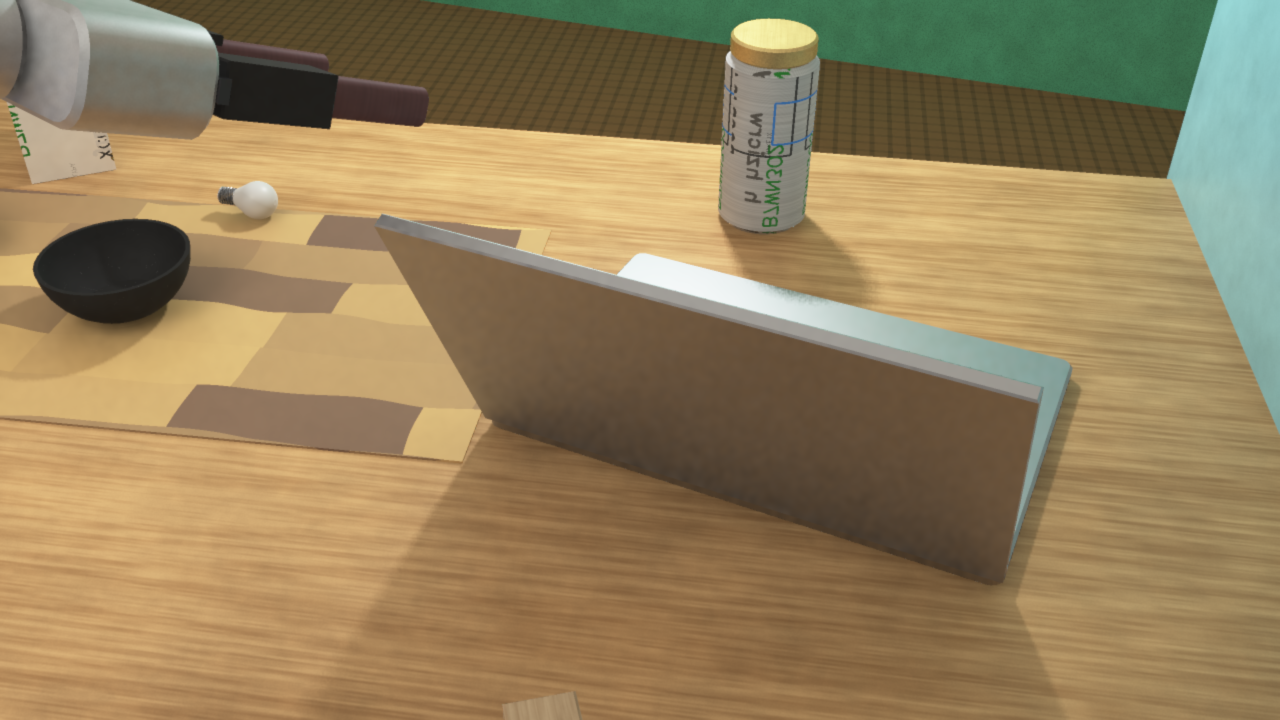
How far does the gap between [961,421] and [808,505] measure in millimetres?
160

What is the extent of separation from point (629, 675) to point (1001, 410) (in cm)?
22.8

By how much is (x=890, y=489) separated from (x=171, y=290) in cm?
50.8

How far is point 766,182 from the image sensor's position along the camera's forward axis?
927 millimetres

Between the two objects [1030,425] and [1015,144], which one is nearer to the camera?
[1030,425]

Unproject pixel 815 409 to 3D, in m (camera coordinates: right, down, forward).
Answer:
(0.081, 0.023, 0.571)

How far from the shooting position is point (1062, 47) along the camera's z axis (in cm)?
276.4

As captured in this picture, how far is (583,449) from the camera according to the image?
737 millimetres

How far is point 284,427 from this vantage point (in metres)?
0.760

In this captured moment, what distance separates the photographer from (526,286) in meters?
0.585

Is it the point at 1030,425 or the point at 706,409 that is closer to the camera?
the point at 1030,425

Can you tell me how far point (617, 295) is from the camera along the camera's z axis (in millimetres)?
556

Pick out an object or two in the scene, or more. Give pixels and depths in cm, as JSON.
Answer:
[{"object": "bowl", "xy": [115, 268], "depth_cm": 88.6}, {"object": "jar", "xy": [768, 125], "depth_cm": 90.0}]

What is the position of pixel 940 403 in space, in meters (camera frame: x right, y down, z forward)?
(0.126, 0.018, 0.520)

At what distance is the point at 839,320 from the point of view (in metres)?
0.842

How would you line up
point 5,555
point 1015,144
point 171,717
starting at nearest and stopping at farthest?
point 171,717 < point 5,555 < point 1015,144

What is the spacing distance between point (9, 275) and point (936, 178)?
72.5cm

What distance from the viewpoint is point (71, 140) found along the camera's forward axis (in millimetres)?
1008
